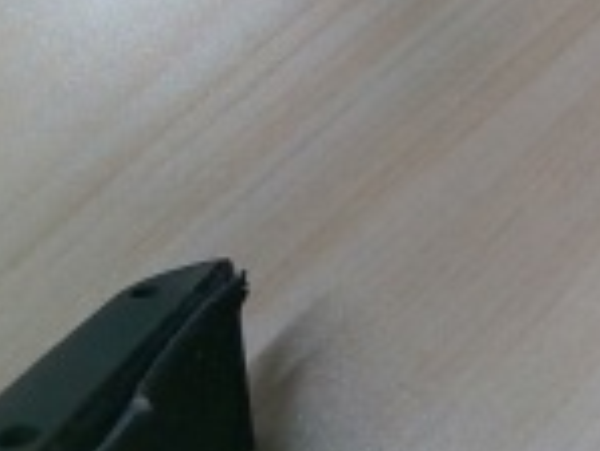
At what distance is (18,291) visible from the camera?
124 mm

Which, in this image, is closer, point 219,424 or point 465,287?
point 219,424

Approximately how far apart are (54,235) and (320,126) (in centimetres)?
3.8

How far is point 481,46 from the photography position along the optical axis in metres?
0.131

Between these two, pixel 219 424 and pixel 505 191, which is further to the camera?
pixel 505 191

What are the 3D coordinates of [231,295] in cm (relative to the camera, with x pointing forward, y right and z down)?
(9.0, -0.6, 0.7)

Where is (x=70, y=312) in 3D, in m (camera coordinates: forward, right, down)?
(0.121, -0.028, 0.011)

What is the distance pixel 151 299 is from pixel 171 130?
0.051 m

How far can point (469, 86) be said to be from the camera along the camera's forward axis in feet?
0.417

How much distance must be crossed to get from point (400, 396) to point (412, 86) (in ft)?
0.156

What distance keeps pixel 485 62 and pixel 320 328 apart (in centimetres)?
4.8

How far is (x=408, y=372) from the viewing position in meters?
0.107

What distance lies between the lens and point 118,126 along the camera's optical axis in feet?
0.441

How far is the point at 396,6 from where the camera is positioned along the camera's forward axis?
0.138 meters

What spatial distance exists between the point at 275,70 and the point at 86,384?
0.073 metres

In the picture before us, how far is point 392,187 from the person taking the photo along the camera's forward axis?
12.1 cm

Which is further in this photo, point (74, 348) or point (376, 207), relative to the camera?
point (376, 207)

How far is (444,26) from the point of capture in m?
0.134

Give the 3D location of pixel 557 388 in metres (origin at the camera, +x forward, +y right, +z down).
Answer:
(0.102, 0.031, 0.020)

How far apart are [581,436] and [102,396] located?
56mm

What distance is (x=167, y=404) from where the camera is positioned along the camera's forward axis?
7.7 centimetres
